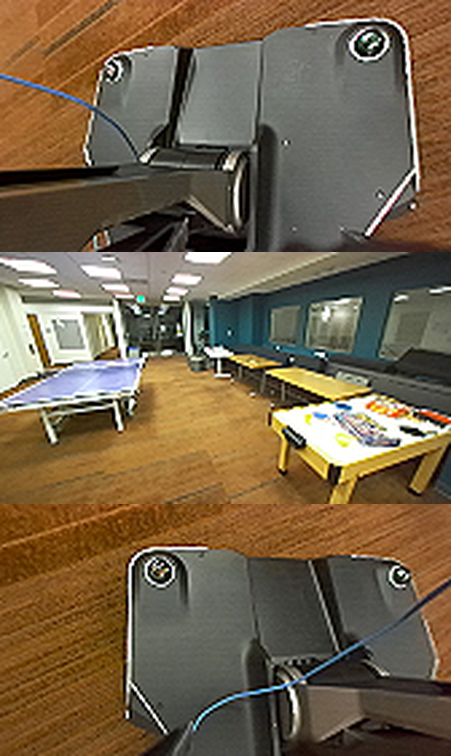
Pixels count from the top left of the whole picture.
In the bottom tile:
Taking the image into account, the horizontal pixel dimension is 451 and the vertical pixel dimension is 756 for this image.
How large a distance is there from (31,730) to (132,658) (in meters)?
0.439

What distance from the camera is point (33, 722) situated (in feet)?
1.979

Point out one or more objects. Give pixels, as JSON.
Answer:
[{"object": "thin blue cable", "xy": [323, 666]}]

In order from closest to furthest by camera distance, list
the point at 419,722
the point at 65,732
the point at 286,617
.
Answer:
1. the point at 419,722
2. the point at 286,617
3. the point at 65,732

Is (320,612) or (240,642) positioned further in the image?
(320,612)

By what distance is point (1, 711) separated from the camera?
1.957 ft

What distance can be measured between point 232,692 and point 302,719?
115mm

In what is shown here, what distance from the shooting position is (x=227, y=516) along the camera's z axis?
80.9 centimetres

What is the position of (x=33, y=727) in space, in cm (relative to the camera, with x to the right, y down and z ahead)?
(-47.5, 24.3, 60.2)

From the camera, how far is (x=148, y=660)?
40.2 cm

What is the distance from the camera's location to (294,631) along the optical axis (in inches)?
19.90

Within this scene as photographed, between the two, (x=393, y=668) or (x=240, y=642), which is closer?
(x=240, y=642)

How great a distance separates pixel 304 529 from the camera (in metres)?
0.872

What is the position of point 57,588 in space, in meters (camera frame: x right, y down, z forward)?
(-0.459, -0.114, 0.666)

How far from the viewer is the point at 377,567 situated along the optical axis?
0.576 m

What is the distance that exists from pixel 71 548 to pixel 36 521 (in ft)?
0.357

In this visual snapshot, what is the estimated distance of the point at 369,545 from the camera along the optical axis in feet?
3.074

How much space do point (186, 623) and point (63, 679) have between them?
43.6cm
